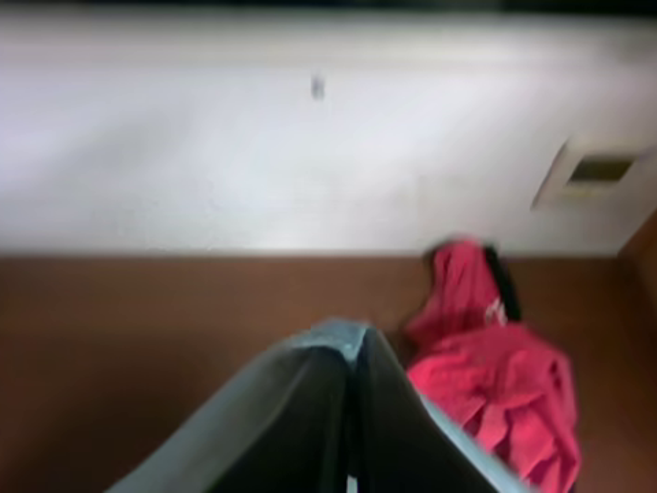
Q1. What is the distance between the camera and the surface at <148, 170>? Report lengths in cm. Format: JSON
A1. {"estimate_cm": 63.7}

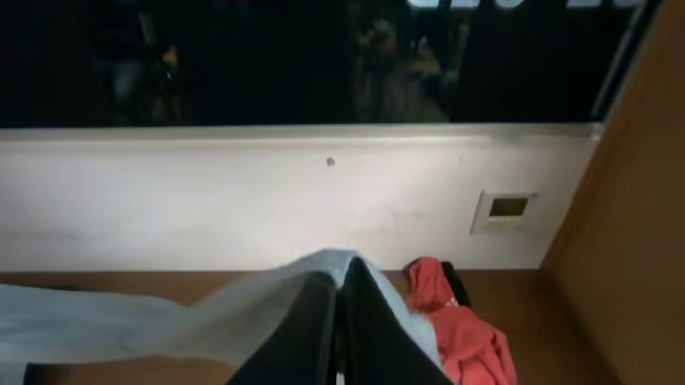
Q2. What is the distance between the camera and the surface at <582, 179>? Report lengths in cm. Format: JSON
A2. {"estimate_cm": 75.6}

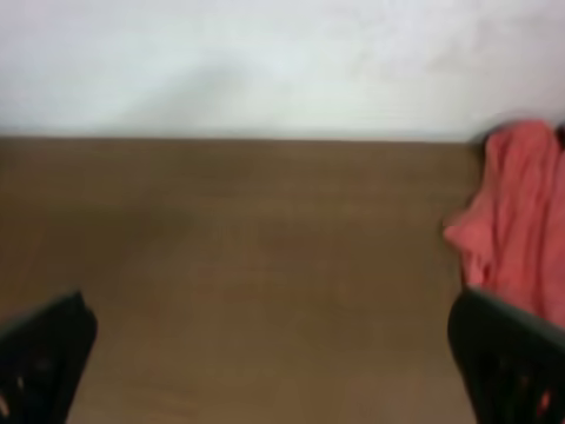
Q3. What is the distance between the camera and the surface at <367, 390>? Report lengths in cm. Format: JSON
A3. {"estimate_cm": 41.6}

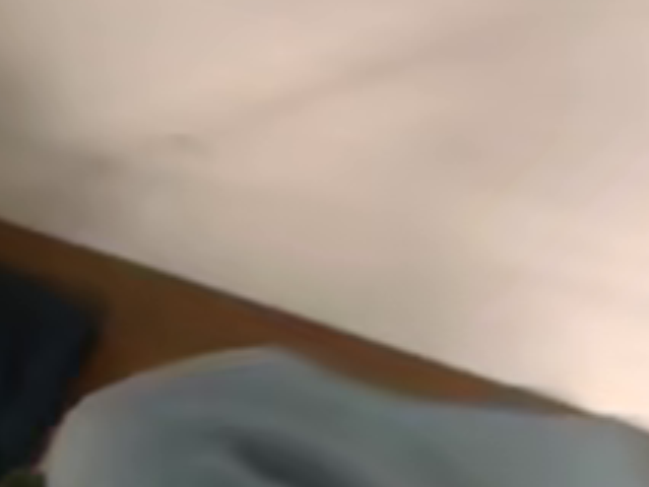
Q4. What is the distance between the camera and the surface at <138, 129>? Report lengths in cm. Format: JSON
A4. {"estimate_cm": 78.9}

